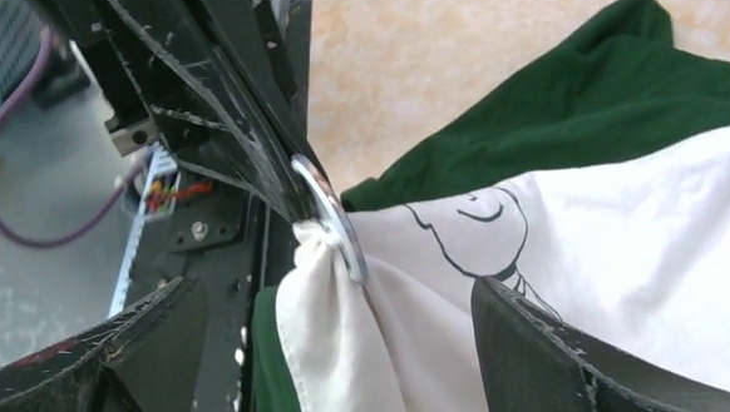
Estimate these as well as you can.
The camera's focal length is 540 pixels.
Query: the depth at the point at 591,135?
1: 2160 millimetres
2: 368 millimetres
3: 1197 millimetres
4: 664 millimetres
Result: 2
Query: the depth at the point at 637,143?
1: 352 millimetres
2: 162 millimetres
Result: 1
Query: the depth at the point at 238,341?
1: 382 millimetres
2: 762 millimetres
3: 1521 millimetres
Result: 1
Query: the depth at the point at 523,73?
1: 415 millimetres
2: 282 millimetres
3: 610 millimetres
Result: 1
